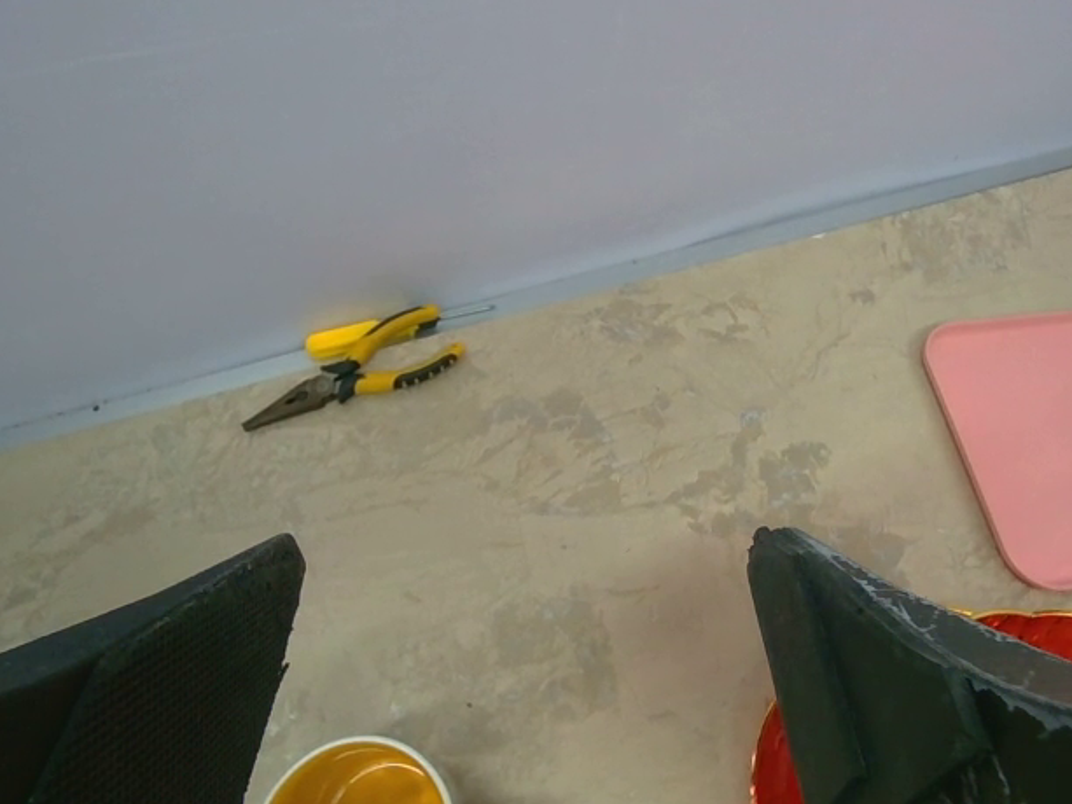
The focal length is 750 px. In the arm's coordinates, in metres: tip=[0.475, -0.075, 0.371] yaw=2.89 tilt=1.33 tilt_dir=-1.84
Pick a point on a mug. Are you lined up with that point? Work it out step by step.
Mug: at (362, 787)
Where the gripper would land if lowered vertically: (515, 738)
Offset right in the image ≈ -0.085 m
Offset up in the image ≈ -0.028 m
Image right, in the arm's axes = (cos(yaw), sin(yaw)) = (cos(2.89), sin(2.89)) = (-0.969, 0.249)
Image up, in the arm's axes = (-sin(yaw), cos(yaw)) = (-0.249, -0.969)
Move = offset right · image right + offset up · image up = -0.085 · (-0.969, 0.249) + (-0.028) · (-0.249, -0.969) = (0.089, 0.006) m
New position = tip + move = (0.475, -0.075) + (0.089, 0.006) = (0.564, -0.069) m
Length of the move = √(0.089² + 0.006²) = 0.089 m
Lined up (within 0.02 m)? 0.089 ≥ 0.02, so no
